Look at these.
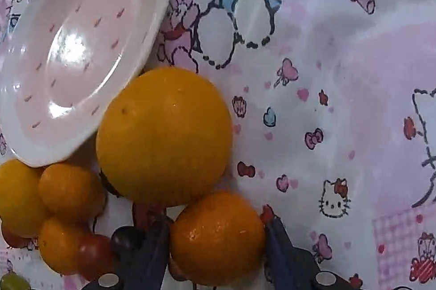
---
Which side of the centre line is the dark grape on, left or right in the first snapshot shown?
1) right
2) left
2
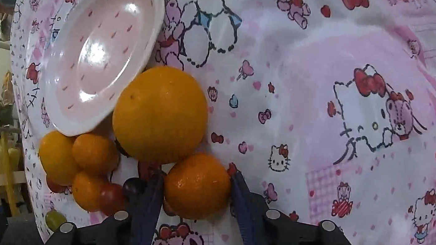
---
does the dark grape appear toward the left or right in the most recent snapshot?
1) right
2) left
2
